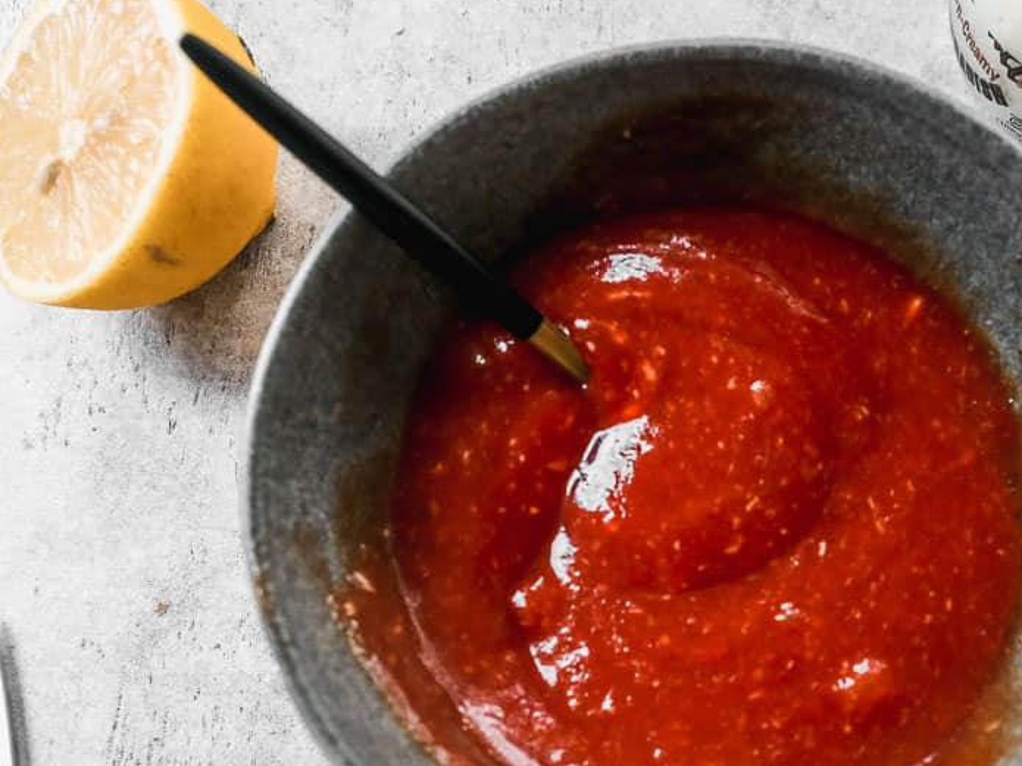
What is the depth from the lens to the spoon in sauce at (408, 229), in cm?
26.2
